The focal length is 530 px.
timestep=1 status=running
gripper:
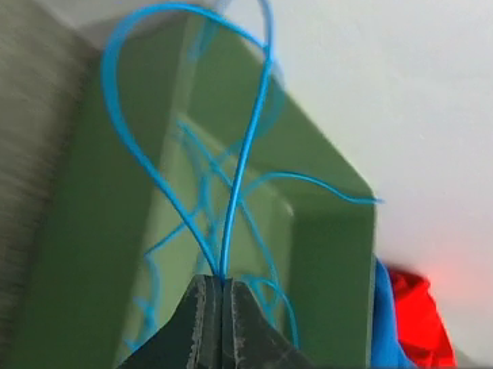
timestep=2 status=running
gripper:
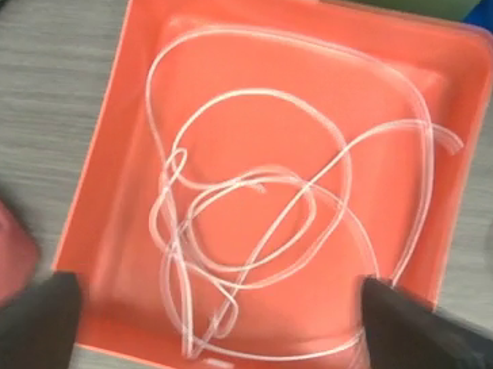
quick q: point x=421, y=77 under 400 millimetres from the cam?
Yes.

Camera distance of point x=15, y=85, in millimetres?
333 millimetres.

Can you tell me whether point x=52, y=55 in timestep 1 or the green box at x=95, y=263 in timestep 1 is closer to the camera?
The green box at x=95, y=263 in timestep 1.

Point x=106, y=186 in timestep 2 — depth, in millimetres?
298 millimetres.

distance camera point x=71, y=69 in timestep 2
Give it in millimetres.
332 millimetres.

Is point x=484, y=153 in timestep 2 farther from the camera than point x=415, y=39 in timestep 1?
Yes.

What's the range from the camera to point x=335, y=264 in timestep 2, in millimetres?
307 millimetres.

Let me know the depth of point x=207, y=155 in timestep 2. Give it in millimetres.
318 millimetres.

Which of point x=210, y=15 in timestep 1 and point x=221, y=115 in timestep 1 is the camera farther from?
Point x=221, y=115 in timestep 1.

